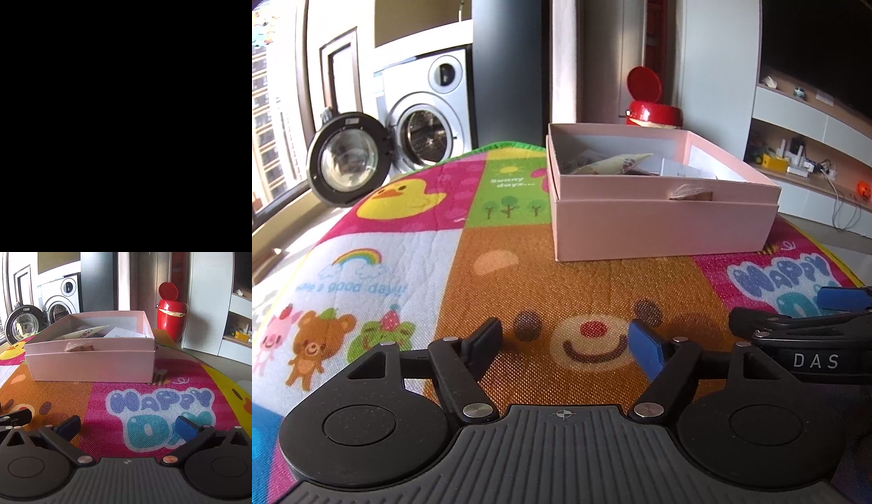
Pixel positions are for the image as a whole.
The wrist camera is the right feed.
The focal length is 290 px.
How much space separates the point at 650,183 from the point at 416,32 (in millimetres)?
1500

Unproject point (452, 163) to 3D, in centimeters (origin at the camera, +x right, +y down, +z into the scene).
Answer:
(-16.8, -14.0, 40.8)

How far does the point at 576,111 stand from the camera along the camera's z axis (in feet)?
3.56

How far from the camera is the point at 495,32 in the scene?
91.7 cm

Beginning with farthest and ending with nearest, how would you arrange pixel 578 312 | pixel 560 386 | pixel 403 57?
pixel 403 57 → pixel 578 312 → pixel 560 386

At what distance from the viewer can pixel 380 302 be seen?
0.18 meters

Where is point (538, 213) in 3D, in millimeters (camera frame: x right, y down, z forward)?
(-24, -41, 284)

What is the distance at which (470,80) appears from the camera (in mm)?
1059

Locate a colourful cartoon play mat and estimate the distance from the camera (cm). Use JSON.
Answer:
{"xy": [484, 280], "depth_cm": 20.4}

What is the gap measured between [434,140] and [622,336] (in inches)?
59.50

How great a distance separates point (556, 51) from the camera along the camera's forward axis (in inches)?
37.20

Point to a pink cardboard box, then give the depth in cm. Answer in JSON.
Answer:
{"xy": [663, 228], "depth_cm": 20.9}

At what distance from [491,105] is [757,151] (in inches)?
63.99

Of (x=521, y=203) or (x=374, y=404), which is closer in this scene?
(x=374, y=404)

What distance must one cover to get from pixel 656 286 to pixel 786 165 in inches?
78.92

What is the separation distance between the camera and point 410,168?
1375mm

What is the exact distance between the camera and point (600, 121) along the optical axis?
130.0cm

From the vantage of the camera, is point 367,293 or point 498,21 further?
point 498,21

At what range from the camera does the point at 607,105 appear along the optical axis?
1247 mm
